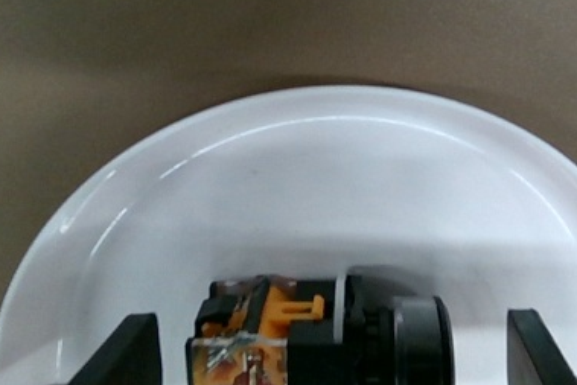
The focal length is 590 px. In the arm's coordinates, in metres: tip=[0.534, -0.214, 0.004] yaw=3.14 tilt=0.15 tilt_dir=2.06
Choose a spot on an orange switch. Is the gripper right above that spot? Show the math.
Orange switch: pixel (323, 364)
Spot straight below the gripper: (332, 321)
Gap right in the image ~ -0.003 m
Gap up in the image ~ 0.001 m
Image right, in the arm's axes = (cos(yaw), sin(yaw)) = (cos(3.14), sin(3.14)) = (-1.000, 0.002)
Image up, in the arm's axes = (-sin(yaw), cos(yaw)) = (-0.002, -1.000)
Move = gap right * image right + gap up * image up = -0.003 * (-1.000, 0.002) + 0.001 * (-0.002, -1.000) = (0.003, -0.001) m
Goal = tip + move = (0.534, -0.214) + (0.003, -0.001) = (0.537, -0.215) m
Length of the move = sqrt(0.003**2 + (-0.001)**2) = 0.003 m
Lined up (within 0.02 m)? 0.003 < 0.02, so yes
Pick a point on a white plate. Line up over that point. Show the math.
White plate: pixel (338, 166)
Spot straight below the gripper: (332, 321)
Gap right in the image ~ 0.003 m
Gap up in the image ~ 0.044 m
Image right, in the arm's axes = (cos(yaw), sin(yaw)) = (cos(3.14), sin(3.14)) = (-1.000, 0.002)
Image up, in the arm's axes = (-sin(yaw), cos(yaw)) = (-0.002, -1.000)
Move = gap right * image right + gap up * image up = 0.003 * (-1.000, 0.002) + 0.044 * (-0.002, -1.000) = (-0.003, -0.044) m
Goal = tip + move = (0.534, -0.214) + (-0.003, -0.044) = (0.531, -0.258) m
Length of the move = sqrt((-0.003)**2 + (-0.044)**2) = 0.044 m
Lined up before moving (within 0.02 m)? 0.044 >= 0.02, so no
